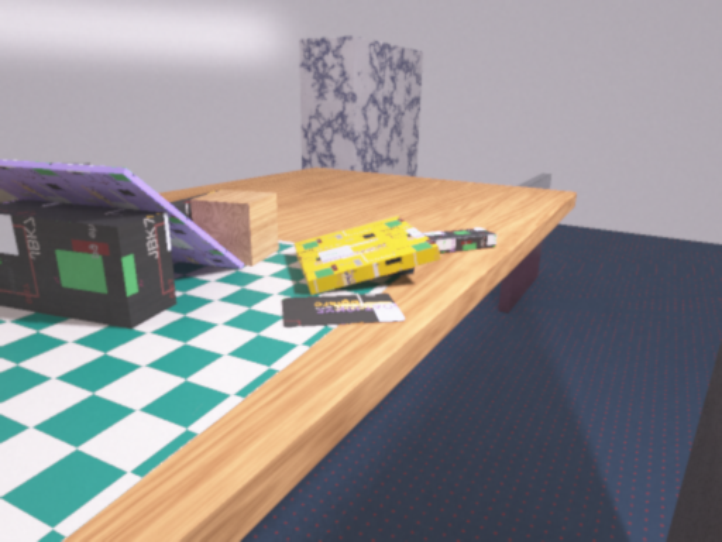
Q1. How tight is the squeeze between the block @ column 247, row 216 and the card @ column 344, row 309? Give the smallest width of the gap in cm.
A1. 9

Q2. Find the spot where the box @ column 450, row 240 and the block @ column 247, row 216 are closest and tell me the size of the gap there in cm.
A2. 14

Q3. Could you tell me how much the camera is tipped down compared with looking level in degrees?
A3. 19

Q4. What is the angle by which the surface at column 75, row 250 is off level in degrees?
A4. 90

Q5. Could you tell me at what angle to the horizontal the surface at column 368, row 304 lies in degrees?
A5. 0

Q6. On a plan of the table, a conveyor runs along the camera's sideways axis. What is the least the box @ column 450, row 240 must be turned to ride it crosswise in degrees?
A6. 67

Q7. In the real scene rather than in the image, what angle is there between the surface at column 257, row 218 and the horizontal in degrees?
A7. 90

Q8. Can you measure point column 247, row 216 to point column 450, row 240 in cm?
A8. 21

